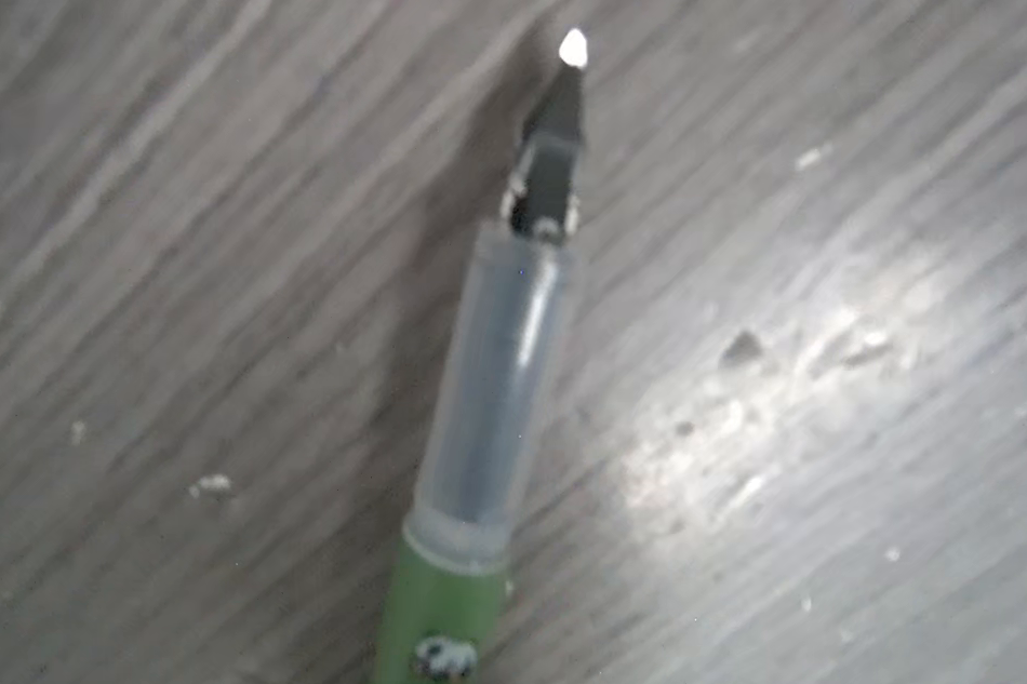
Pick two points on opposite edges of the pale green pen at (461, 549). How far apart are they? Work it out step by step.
Actual size ≈ 1.1 cm
Edge pixels: (402, 535), (506, 560)
Size in the image = √((506 − 402)² + (560 − 535)²) = 107 px
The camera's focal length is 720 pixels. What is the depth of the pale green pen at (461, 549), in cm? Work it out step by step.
Distance = focal length × actual size ÷ size in the image = 720 × 1.1 ÷ 107 = 7.4 cm
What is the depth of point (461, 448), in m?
0.070
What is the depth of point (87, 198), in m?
0.071
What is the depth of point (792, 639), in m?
0.088
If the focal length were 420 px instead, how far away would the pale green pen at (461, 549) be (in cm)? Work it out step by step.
Distance = focal length × actual size ÷ size in the image = 420 × 1.1 ÷ 107 = 4.3 cm
